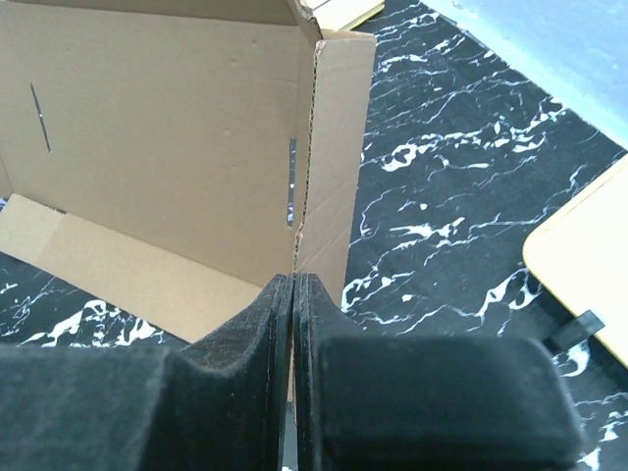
Question: What's the range from the camera to the point at column 92, row 209, in centimeters?
Answer: About 33.4 centimeters.

Question: The point at column 216, row 182 or the point at column 265, row 73, which one's closer?
Answer: The point at column 265, row 73 is closer.

Question: distance camera the point at column 393, row 140
(in centimeters)
Answer: 39.5 centimeters.

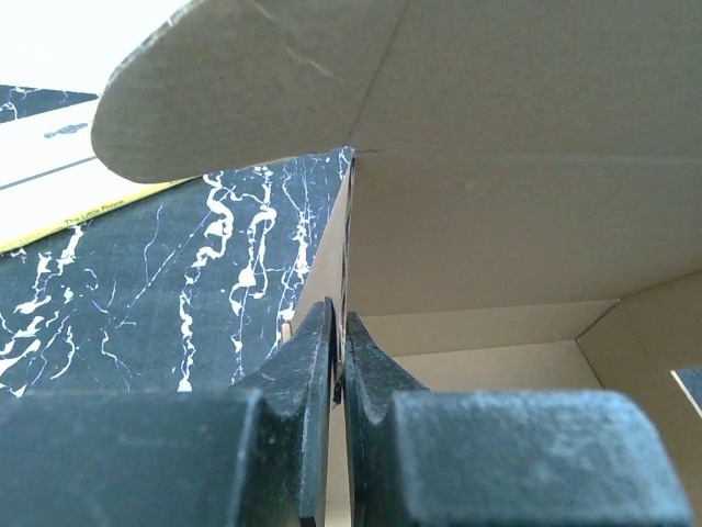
Question: What's the range from the camera to the point at column 276, row 331, in centimeters?
Answer: About 33.2 centimeters.

Question: The point at column 534, row 205 or the point at column 562, row 325, which one's closer?
Answer: The point at column 534, row 205 is closer.

Question: distance camera the point at column 177, row 202
(in centimeters)
Answer: 39.8 centimeters.

